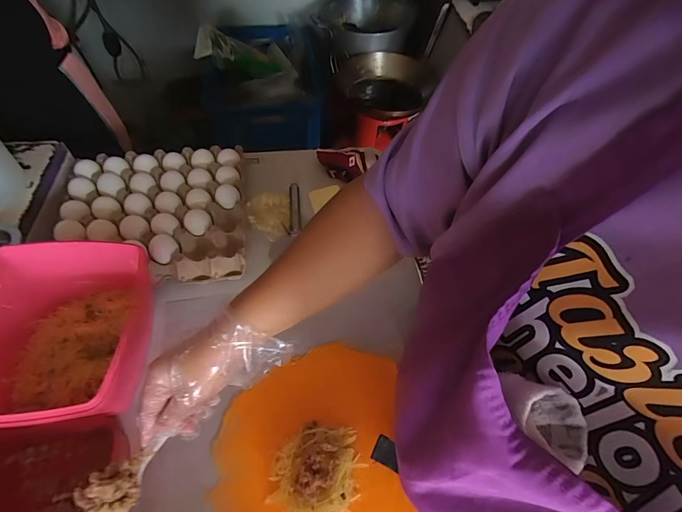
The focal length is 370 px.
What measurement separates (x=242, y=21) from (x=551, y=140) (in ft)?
4.863

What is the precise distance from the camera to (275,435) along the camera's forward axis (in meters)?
0.467

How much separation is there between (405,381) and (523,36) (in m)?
0.211

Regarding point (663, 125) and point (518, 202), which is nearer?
point (663, 125)

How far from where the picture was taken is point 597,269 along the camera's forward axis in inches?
6.29

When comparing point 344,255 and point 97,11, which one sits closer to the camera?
point 344,255

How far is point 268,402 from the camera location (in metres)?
0.475

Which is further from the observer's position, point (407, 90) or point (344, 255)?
point (407, 90)

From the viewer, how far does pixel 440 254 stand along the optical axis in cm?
25.1

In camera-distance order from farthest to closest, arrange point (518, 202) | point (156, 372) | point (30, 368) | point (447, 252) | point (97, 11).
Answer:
point (97, 11) → point (30, 368) → point (156, 372) → point (447, 252) → point (518, 202)

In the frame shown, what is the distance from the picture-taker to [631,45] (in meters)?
0.151

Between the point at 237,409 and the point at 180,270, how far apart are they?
0.224 m

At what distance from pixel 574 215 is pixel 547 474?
10.6 cm

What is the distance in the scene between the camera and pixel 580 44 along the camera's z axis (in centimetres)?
16.6

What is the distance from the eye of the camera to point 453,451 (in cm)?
17.0

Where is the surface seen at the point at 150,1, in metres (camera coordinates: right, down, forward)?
(-0.552, -0.738, 1.073)

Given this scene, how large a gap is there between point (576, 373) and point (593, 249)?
5.5 cm

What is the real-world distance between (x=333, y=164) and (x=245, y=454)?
49.7 centimetres

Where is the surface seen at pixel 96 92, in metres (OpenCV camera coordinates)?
(-0.524, -0.350, 0.791)

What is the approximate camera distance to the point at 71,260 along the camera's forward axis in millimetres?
486

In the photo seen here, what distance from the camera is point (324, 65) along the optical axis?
4.174 feet

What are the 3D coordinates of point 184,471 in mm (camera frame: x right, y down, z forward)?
(-187, 258, 442)

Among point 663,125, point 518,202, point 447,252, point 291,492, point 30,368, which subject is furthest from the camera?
point 30,368
